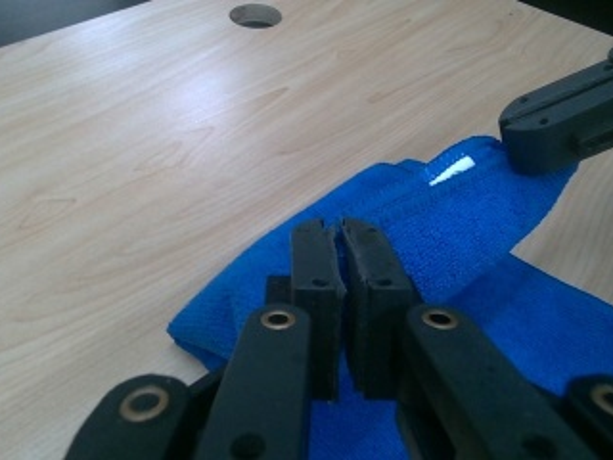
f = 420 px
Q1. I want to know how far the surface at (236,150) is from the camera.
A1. Roughly 0.268 m

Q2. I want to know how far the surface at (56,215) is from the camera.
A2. Roughly 0.222 m

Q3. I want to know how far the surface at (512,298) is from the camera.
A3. Roughly 0.200 m

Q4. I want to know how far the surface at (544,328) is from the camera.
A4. Roughly 0.192 m

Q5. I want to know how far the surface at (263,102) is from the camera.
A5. Roughly 0.303 m

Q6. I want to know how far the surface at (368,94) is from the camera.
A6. Roughly 0.320 m

